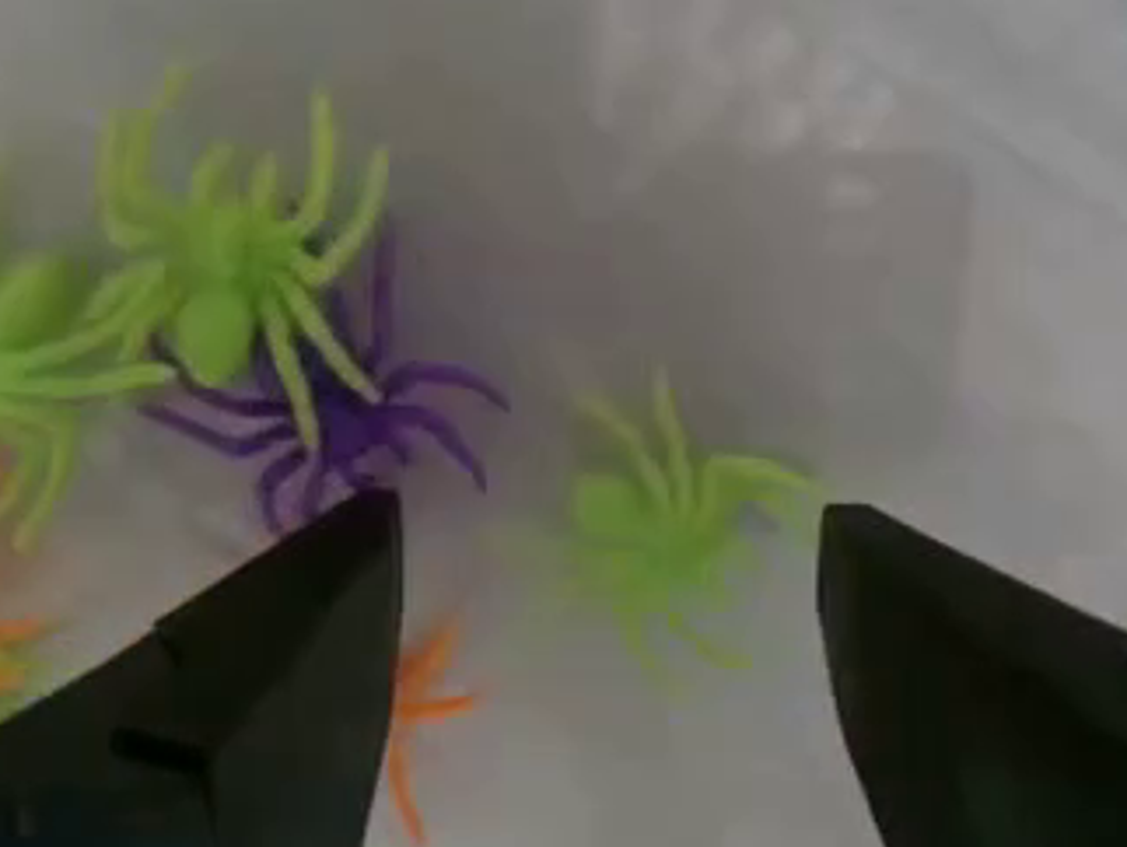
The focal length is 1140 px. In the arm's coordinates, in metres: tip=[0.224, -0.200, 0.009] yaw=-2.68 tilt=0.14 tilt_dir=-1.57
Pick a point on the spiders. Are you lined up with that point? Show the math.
Spiders: at (222, 274)
Going straight down, the gripper lands at: (626, 531)
Offset right in the image ~ -0.037 m
Offset up in the image ~ 0.026 m
Image right, in the arm's axes = (cos(yaw), sin(yaw)) = (cos(-2.68), sin(-2.68)) = (-0.895, -0.445)
Image up, in the arm's axes = (-sin(yaw), cos(yaw)) = (0.445, -0.895)
Move = offset right * image right + offset up * image up = -0.037 * (-0.895, -0.445) + 0.026 * (0.445, -0.895) = (0.045, -0.007) m
Goal = tip + move = (0.224, -0.200) + (0.045, -0.007) = (0.269, -0.207) m
Distance to move = sqrt(0.045**2 + (-0.007)**2) = 0.046 m
Lined up (within 0.02 m)? 0.046 >= 0.02, so no
